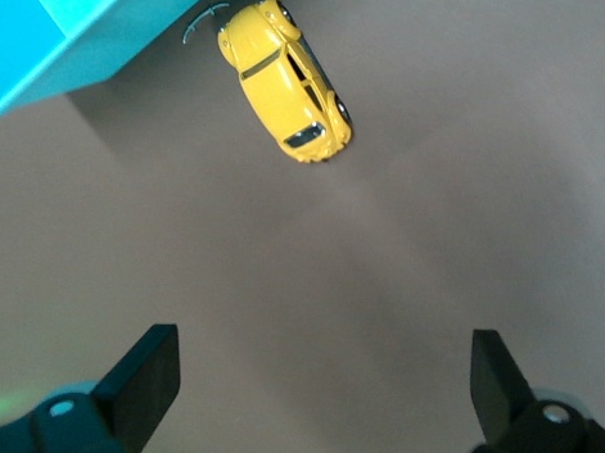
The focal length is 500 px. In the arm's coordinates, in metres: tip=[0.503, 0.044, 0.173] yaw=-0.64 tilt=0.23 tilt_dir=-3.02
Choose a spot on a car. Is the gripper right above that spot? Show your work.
Car: at (285, 82)
Going straight down, the gripper lands at: (387, 194)
Gap right in the picture ≈ -0.056 m
Gap up in the picture ≈ 0.078 m
Picture right, in the arm's axes = (cos(yaw), sin(yaw)) = (cos(-0.64), sin(-0.64)) = (0.802, -0.597)
Picture up, in the arm's axes = (-sin(yaw), cos(yaw)) = (0.597, 0.802)
Move = gap right × picture right + gap up × picture up = -0.056 × (0.802, -0.597) + 0.078 × (0.597, 0.802) = (0.002, 0.096) m
Target = tip + move = (0.503, 0.044) + (0.002, 0.096) = (0.505, 0.140) m
Distance to move = √(0.002² + 0.096²) = 0.096 m
Lined up (within 0.02 m)? 0.096 ≥ 0.02, so no
